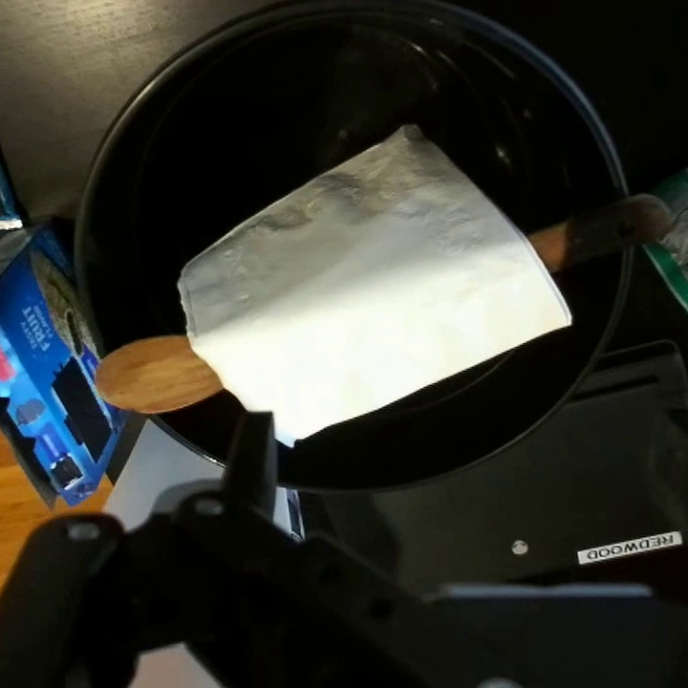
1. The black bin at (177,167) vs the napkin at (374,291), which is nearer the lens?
napkin
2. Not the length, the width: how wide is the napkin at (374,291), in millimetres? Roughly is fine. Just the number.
159
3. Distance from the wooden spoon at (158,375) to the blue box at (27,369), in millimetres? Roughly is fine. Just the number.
231
